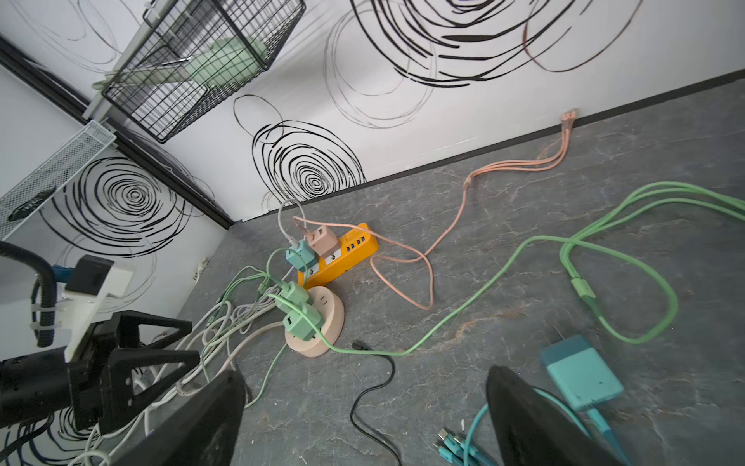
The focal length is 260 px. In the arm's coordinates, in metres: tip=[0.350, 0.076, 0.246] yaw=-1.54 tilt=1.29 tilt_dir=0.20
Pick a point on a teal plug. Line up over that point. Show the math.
Teal plug: pixel (580, 377)
Going straight down, the gripper lands at: (489, 455)
Error right in the picture ≈ 0.093 m
Error up in the picture ≈ 0.040 m
Picture right, in the arm's axes = (cos(yaw), sin(yaw)) = (cos(-1.54), sin(-1.54)) = (0.031, -1.000)
Picture up, in the arm's axes = (-sin(yaw), cos(yaw)) = (1.000, 0.031)
Move = error right × picture right + error up × picture up = 0.093 × (0.031, -1.000) + 0.040 × (1.000, 0.031) = (0.043, -0.092) m
Goal = tip + move = (0.350, 0.076) + (0.043, -0.092) = (0.393, -0.016) m
Length of the move = √(0.043² + (-0.092)²) = 0.102 m
Already lined up (within 0.02 m)? 0.102 ≥ 0.02, so no
